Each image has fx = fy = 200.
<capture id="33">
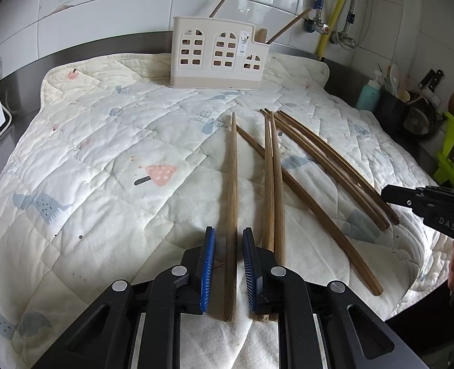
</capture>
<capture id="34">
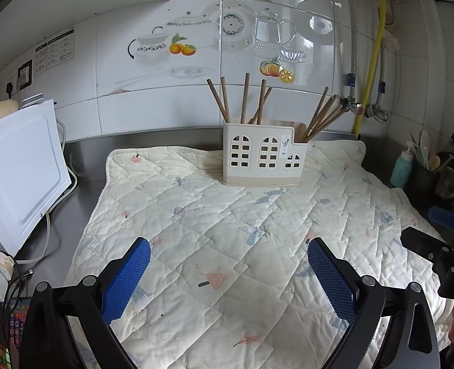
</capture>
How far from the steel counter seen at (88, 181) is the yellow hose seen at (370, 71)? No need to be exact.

92 centimeters

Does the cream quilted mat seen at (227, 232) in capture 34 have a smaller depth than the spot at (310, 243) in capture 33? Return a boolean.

false

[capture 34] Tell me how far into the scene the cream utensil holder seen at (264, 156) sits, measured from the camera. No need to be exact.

42 centimeters

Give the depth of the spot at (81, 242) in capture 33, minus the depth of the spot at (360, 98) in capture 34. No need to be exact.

-39 centimeters

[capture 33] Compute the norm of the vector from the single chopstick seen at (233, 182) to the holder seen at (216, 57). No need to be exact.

28 centimeters

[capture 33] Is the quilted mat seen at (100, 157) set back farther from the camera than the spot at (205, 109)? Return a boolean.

false

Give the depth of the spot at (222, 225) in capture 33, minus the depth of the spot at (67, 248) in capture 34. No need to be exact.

-13 centimeters

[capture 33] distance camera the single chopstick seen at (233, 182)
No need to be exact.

16 centimeters

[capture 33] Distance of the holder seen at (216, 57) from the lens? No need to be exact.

31 centimeters

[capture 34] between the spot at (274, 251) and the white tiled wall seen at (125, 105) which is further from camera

the white tiled wall seen at (125, 105)

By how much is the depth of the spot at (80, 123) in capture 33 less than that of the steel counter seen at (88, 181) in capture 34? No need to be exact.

26 centimeters

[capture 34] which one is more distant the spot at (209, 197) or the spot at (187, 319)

the spot at (209, 197)

